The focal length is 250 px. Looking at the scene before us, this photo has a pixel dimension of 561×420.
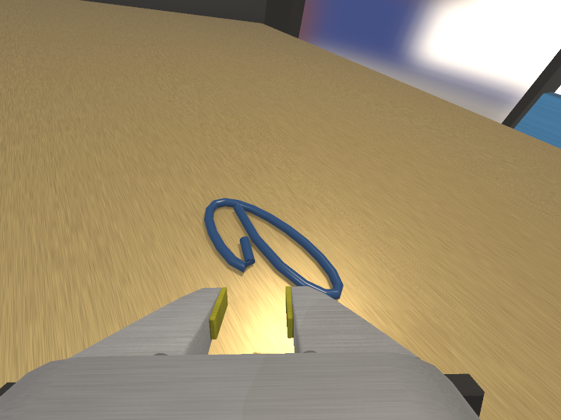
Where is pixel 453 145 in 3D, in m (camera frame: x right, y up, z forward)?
(0.274, 0.102, 0.396)

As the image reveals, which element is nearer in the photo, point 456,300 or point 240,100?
point 456,300

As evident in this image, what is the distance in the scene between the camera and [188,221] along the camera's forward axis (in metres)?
0.18

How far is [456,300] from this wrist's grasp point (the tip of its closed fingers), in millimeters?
150

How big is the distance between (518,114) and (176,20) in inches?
84.86

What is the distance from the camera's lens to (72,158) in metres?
0.21

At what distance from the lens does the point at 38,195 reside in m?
0.18

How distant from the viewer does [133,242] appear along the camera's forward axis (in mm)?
164

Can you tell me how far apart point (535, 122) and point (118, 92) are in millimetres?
1971

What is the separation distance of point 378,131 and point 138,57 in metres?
0.43

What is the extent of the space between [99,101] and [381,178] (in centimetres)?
34.2

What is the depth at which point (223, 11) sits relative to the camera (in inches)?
38.04

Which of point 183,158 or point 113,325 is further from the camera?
point 183,158

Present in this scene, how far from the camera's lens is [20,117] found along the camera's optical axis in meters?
0.24

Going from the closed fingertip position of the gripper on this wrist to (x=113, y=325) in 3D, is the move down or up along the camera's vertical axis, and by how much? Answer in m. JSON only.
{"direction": "down", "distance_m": 0.020}

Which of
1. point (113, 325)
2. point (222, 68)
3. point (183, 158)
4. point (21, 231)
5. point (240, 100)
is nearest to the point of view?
point (113, 325)

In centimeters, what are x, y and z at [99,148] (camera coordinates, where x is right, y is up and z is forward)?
(-16.7, 5.7, 23.1)

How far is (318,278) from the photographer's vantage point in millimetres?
168

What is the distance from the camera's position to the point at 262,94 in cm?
41.6

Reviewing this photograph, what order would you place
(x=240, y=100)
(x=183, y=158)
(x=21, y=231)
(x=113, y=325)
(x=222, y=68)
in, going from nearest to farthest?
(x=113, y=325)
(x=21, y=231)
(x=183, y=158)
(x=240, y=100)
(x=222, y=68)

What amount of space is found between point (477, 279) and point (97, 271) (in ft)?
0.86

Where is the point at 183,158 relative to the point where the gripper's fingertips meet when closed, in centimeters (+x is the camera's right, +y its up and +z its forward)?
(-8.3, 8.9, 13.0)

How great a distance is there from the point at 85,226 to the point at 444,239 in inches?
11.03

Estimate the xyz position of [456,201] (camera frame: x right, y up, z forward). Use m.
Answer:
(0.193, 0.010, 0.274)

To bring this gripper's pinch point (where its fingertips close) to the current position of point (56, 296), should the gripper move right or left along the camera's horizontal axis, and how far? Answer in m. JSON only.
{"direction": "left", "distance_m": 0.107}

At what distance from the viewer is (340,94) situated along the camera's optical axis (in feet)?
1.63

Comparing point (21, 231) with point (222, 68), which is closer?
point (21, 231)
